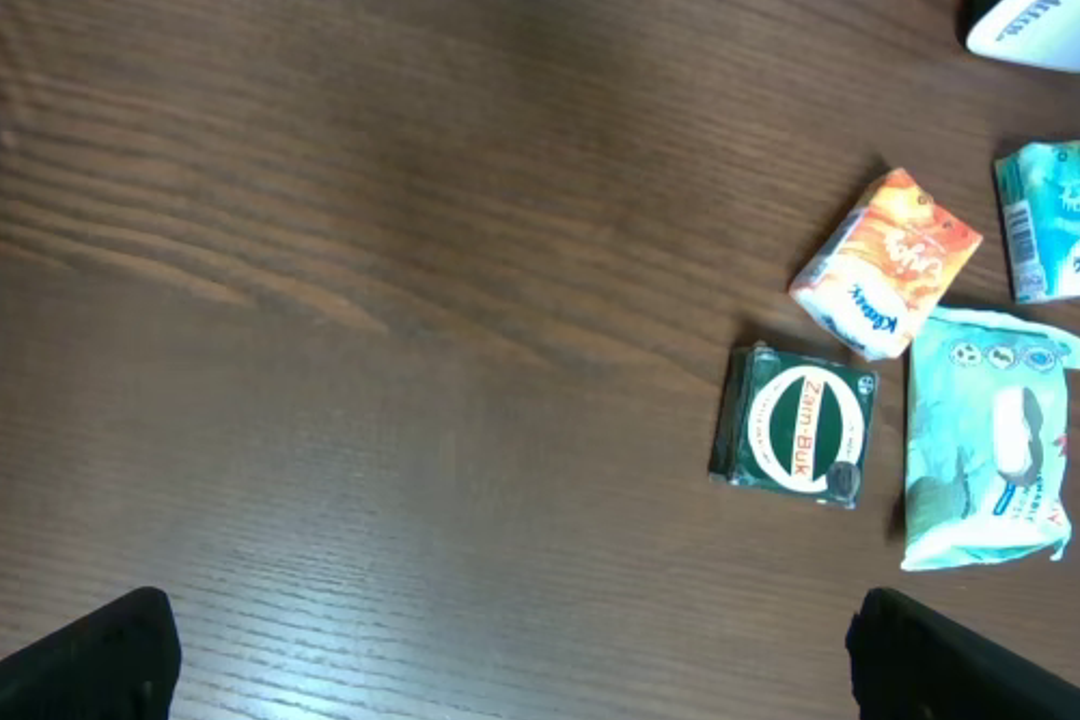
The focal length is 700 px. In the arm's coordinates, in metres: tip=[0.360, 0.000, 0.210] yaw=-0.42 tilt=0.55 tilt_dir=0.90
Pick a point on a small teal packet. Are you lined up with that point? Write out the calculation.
Small teal packet: pixel (1068, 216)
Where the gripper would land: (428, 494)
Gap right in the image ≈ 0.296 m
Gap up in the image ≈ 0.133 m
Image right, in the arm's axes = (cos(yaw), sin(yaw)) = (cos(-0.42), sin(-0.42)) = (0.913, -0.408)
Image up, in the arm's axes = (-sin(yaw), cos(yaw)) = (0.408, 0.913)
Move = gap right × image right + gap up × image up = 0.296 × (0.913, -0.408) + 0.133 × (0.408, 0.913) = (0.325, 0.001) m
Goal = tip + move = (0.360, 0.000) + (0.325, 0.001) = (0.685, 0.001) m
Distance to move = √(0.325² + 0.001²) = 0.325 m
Lined up (within 0.02 m)? 0.325 ≥ 0.02, so no
